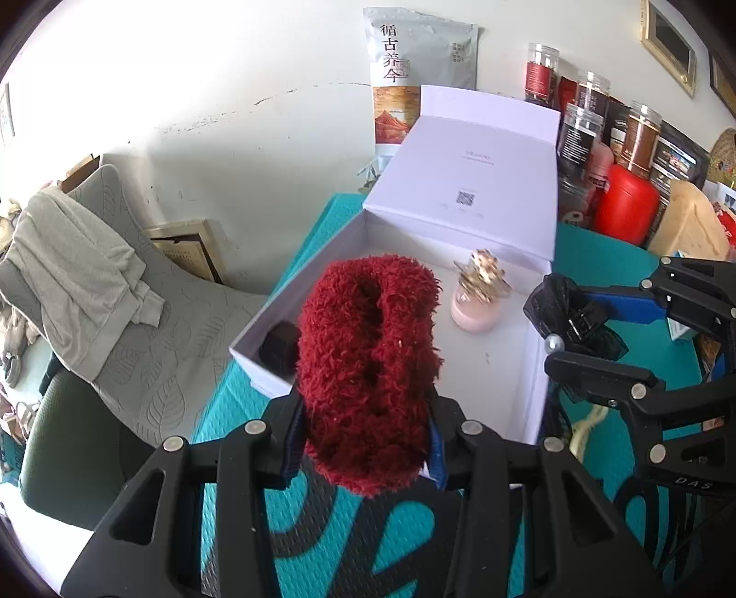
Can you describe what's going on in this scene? A black gripper holds a fluffy item over an open pale box on a table with a teal cover, while a second gripper on the right holds something black. Jars, a red container and a silver-and-orange pouch crowd the back of the table. To the left, a grey garment is draped over a chair in front of a white wall.
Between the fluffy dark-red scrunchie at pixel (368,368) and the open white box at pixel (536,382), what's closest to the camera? The fluffy dark-red scrunchie
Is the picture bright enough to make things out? Yes, the scene is brightly lit and most objects are easy to see.
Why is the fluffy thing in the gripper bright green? It's actually dark red, not green.
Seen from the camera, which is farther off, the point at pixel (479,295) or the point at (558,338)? The point at pixel (479,295)
